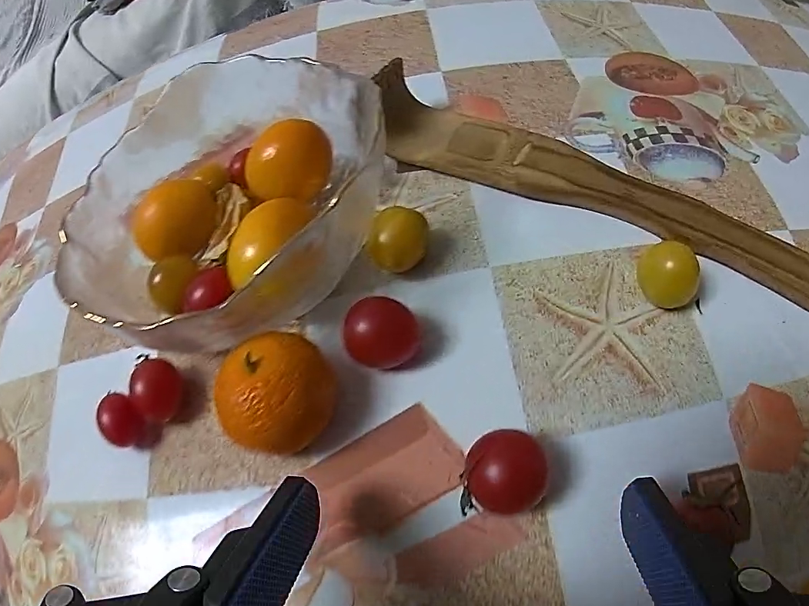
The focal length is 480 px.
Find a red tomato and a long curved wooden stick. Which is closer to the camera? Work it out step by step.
Red tomato: pixel (507, 471), depth ~ 11.7 cm
Long curved wooden stick: pixel (710, 214), depth ~ 15.8 cm
Comparison: 11.7 < 15.8
Answer: red tomato
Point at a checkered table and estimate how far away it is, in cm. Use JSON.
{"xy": [618, 31], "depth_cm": 22.1}
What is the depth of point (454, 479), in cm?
13.4
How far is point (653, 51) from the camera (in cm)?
21.4
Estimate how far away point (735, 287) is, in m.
0.155
